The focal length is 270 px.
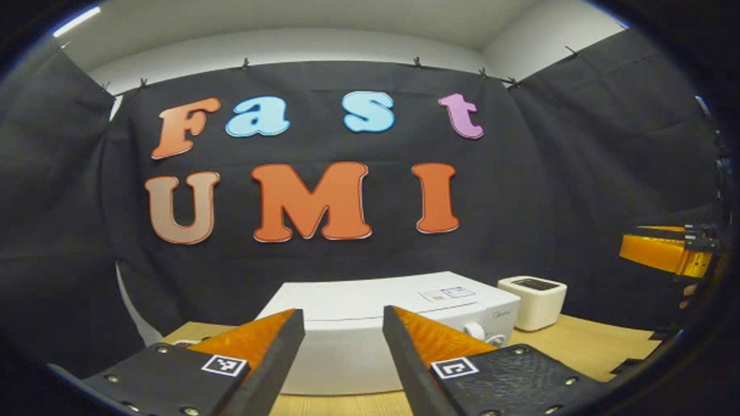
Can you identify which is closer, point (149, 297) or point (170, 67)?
point (149, 297)

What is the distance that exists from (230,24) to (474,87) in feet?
5.548

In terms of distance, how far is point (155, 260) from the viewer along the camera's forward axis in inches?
28.09

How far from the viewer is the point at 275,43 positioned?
1324 mm

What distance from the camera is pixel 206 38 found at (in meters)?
1.161

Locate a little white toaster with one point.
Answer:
[533,300]

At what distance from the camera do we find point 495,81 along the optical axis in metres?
1.082

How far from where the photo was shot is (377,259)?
873 mm

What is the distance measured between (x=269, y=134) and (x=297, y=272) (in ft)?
1.877

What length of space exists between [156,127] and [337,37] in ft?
4.486

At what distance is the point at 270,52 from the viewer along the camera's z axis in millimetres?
1311

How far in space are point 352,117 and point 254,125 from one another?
1.219 feet

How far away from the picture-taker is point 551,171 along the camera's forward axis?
41.30 inches

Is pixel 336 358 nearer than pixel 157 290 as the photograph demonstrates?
Yes

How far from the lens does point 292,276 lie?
80.9 centimetres

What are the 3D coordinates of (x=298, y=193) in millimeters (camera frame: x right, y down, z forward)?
(-235, -55, 831)

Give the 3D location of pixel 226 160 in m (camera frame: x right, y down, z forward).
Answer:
(-0.507, -0.193, 0.808)

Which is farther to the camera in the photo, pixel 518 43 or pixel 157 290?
pixel 518 43
